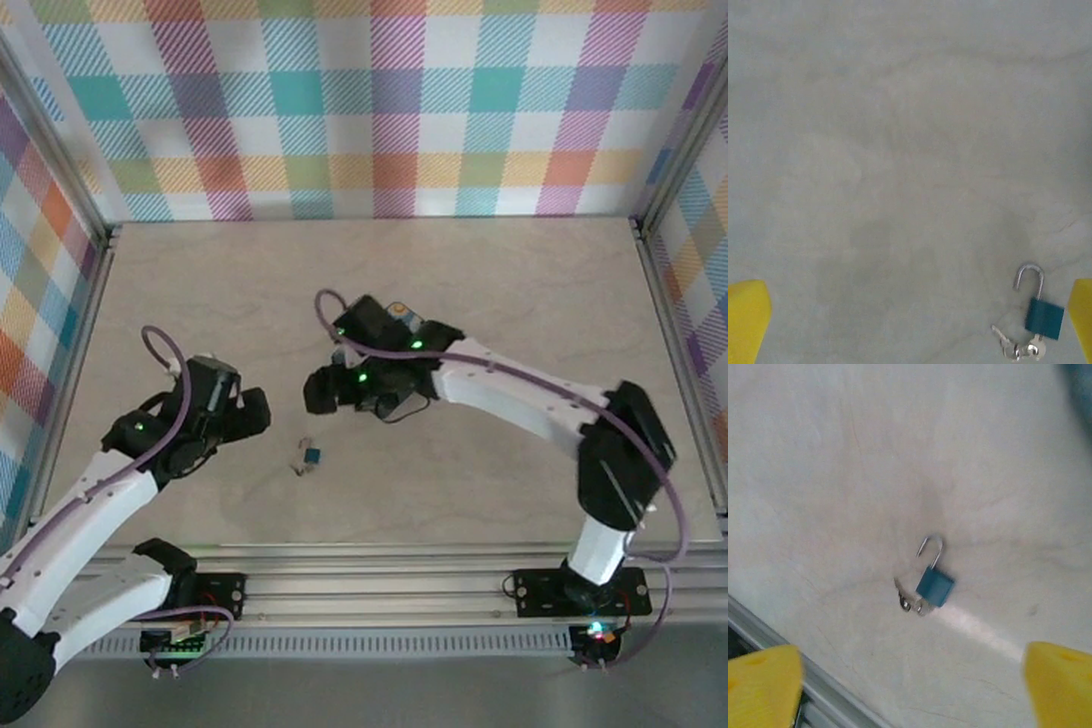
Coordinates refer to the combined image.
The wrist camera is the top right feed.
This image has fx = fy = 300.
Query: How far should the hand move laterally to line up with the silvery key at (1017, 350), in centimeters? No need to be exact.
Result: right: 8 centimeters
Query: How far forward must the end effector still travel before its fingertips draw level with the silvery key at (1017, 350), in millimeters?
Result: 77 millimeters
